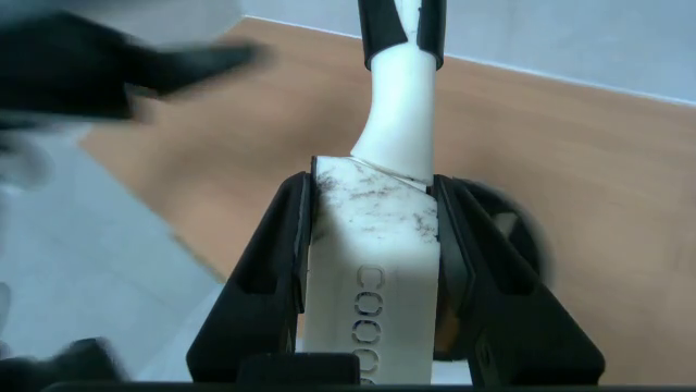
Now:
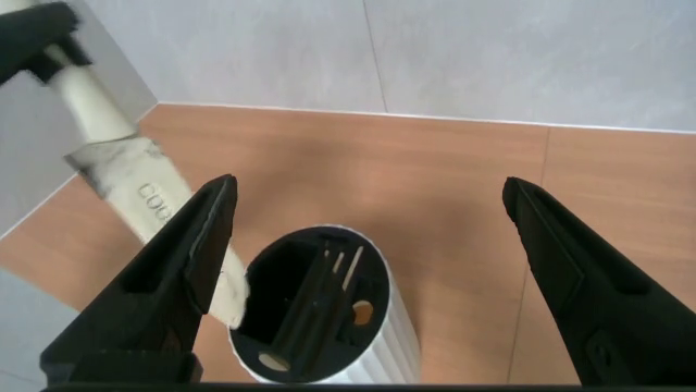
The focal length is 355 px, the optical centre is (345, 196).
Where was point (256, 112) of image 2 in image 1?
[351, 42]
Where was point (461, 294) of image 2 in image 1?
[579, 288]
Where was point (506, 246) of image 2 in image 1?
[645, 245]
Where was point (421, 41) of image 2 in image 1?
out of view
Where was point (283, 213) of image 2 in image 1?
hidden
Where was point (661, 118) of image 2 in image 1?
out of view
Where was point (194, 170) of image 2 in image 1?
[279, 94]
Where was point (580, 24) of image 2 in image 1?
out of view
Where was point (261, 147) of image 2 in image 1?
[354, 81]
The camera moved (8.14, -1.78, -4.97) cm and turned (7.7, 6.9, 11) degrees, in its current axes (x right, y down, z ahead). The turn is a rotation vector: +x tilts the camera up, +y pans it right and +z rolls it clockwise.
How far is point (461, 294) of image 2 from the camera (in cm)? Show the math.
Same point in image 1: (579, 288)
Lens distortion: small
Corrected for the turn = (579, 288) rotated by (-7.7, -6.9, -11) degrees = (546, 290)
Parallax in x = 546 - 461 = 85 px
Pixels from centre = 546 - 345 = 201 px
Depth = (focal length × move right - pixels from centre × move ahead) / parallax = (355 × 8.14 - 201 × (-4.97)) / 85 = (2889.7 - (-998.97)) / 85 = 3888.67 / 85 = 45.7 cm
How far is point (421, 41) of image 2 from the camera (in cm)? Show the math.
Same point in image 1: out of view, so can't triangulate
Depth ≈ 56.2 cm
